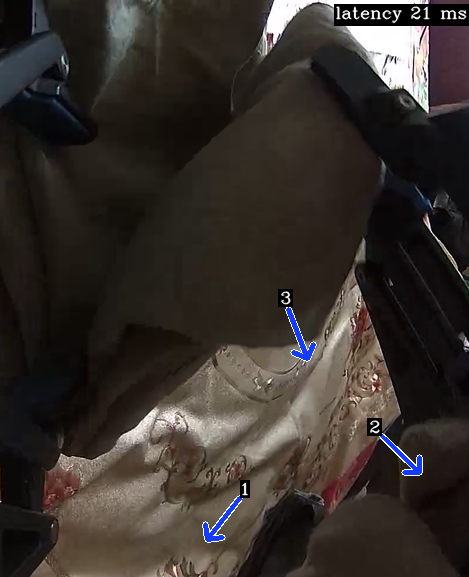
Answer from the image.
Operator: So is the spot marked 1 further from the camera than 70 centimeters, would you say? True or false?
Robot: False.
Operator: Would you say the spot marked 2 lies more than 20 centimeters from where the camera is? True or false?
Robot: False.
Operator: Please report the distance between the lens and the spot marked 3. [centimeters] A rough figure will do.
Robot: 52 centimeters.
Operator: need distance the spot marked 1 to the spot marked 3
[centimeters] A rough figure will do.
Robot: 24 centimeters.
